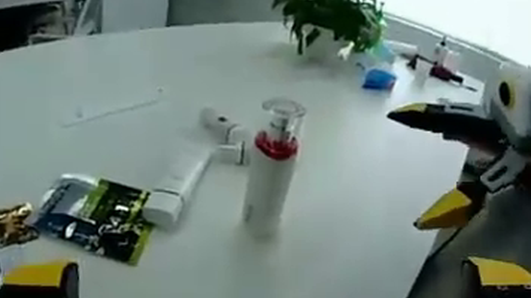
To fit around the small bottle at pixel [273, 155], the fingers should spread 4.5 cm.
The distance of the small bottle at pixel [273, 155] from the potted plant at pixel [330, 17] is about 81.8 cm.
In the comparison between the potted plant and the small bottle at pixel [273, 155], the closer to the camera is the small bottle.
